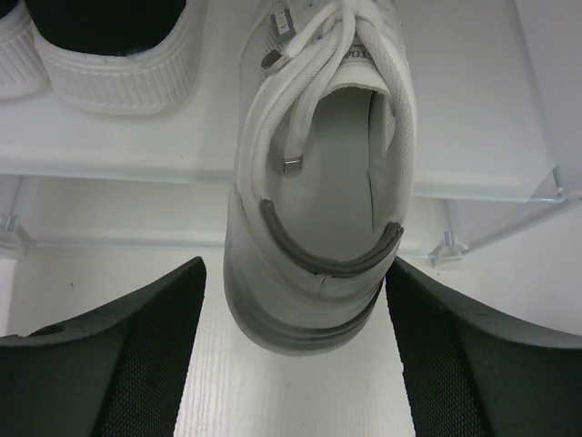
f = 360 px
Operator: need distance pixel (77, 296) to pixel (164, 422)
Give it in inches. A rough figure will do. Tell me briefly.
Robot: Pixel (77, 296) and pixel (164, 422) sit about 10 in from each other.
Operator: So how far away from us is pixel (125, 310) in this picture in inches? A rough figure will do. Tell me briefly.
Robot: The distance between the lens and pixel (125, 310) is 4 in.
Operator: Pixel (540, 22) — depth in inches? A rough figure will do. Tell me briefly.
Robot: Pixel (540, 22) has a depth from the camera of 9 in.
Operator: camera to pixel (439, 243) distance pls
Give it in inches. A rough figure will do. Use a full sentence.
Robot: As far as I can tell, pixel (439, 243) is 14 in from the camera.
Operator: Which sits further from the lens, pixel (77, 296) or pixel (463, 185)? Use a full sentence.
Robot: Out of pixel (463, 185) and pixel (77, 296), the one further from the camera is pixel (77, 296).
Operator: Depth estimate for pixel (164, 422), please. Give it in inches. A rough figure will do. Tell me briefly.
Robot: Pixel (164, 422) appears at a camera distance of 4 in.
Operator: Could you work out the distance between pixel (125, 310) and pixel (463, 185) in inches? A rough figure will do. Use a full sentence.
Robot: The actual distance between pixel (125, 310) and pixel (463, 185) is close to 7 in.
